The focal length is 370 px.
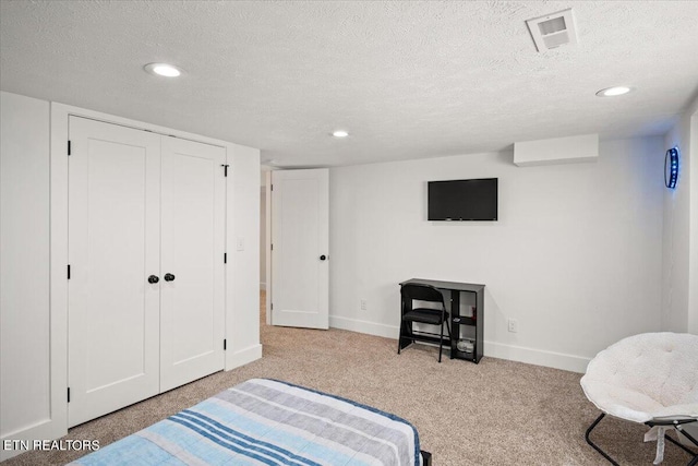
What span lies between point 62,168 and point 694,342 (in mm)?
4193

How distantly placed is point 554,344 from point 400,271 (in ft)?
6.09

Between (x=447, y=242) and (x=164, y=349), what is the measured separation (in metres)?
3.16

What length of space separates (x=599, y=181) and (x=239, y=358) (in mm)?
3972

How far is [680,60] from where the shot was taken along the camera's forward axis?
1.83m

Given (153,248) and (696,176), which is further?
(153,248)

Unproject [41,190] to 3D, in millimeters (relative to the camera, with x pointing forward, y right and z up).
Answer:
(2465, -2023, 280)

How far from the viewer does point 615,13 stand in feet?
4.70

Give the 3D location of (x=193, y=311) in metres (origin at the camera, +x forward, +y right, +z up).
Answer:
(3.41, -1.42, -0.72)

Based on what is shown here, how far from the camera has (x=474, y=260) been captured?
14.1 ft

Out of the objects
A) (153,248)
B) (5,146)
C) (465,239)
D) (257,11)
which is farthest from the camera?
(465,239)

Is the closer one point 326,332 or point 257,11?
point 257,11

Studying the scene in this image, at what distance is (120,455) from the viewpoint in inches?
55.7

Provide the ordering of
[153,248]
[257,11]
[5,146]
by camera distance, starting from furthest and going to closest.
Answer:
1. [153,248]
2. [5,146]
3. [257,11]

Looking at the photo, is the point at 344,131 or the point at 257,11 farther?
the point at 344,131

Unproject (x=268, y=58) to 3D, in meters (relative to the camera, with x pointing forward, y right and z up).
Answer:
(1.82, -0.39, 0.85)

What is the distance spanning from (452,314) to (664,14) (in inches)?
124

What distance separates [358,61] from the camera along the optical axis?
186 cm

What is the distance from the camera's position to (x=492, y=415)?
283cm

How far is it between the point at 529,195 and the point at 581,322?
1372 mm

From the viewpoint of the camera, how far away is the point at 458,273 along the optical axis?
4391 millimetres

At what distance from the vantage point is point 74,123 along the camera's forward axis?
2.62 meters

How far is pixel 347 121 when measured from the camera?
115 inches
